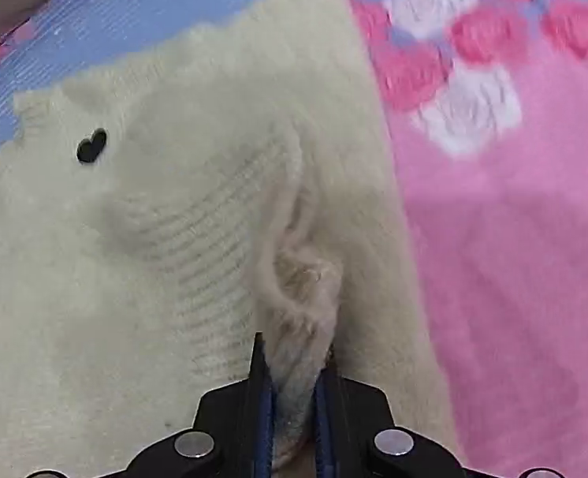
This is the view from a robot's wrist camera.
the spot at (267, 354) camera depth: 10.6 centimeters
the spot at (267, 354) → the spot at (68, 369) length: 10.3 centimeters
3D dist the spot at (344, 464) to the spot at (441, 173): 9.4 centimeters
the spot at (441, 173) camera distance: 14.1 centimeters
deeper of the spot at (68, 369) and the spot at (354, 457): The spot at (68, 369)
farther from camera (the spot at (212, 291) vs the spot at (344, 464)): The spot at (212, 291)
